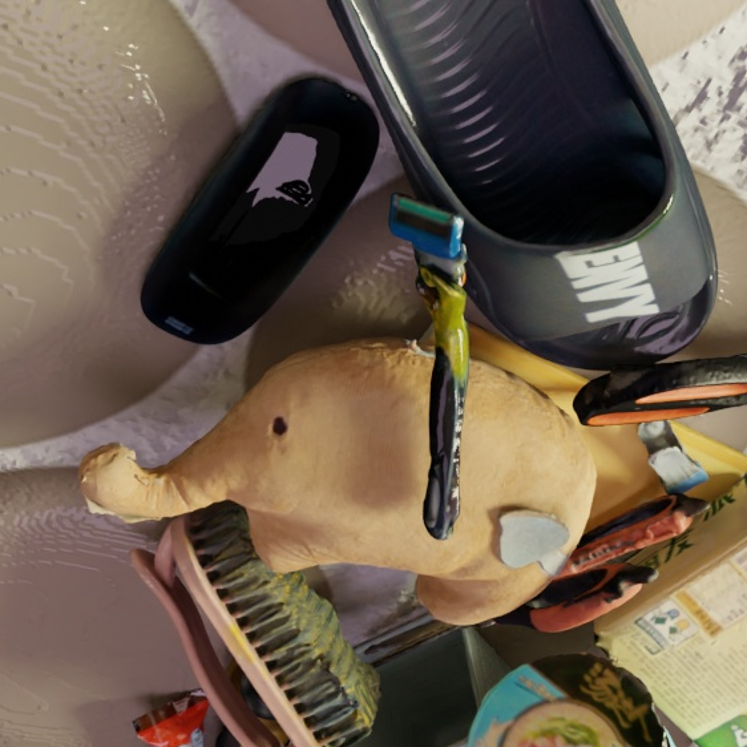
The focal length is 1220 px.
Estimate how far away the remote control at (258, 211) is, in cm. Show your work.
Opposite edges: (349, 88), (172, 335)
Real size across the line of sight ≈ 12.3 cm
Apparent size = √((349 − 172)² + (335 − 88)²) = 304 px
Distance from the camera = focal length × real size / apparent size = 1220 × 12.3 / 304 = 49.4 cm
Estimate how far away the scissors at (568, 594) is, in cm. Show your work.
Opposite edges: (375, 663), (701, 500)
Real size across the line of sight ≈ 18.9 cm
Apparent size = √((701 − 375)² + (663 − 500)²) = 364 px
Distance from the camera = focal length × real size / apparent size = 1220 × 18.9 / 364 = 63.3 cm
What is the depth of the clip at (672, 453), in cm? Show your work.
Opposite edges: (641, 423), (687, 493)
Real size across the line of sight ≈ 4.3 cm
Apparent size = √((687 − 641)² + (493 − 423)²) = 84 px
Distance from the camera = focal length × real size / apparent size = 1220 × 4.3 / 84 = 62.5 cm
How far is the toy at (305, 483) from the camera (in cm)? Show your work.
Opposite edges: (92, 450), (547, 584)
Real size across the line of sight ≈ 21.2 cm
Apparent size = √((547 − 92)² + (584 − 450)²) = 474 px
Distance from the camera = focal length × real size / apparent size = 1220 × 21.2 / 474 = 54.6 cm
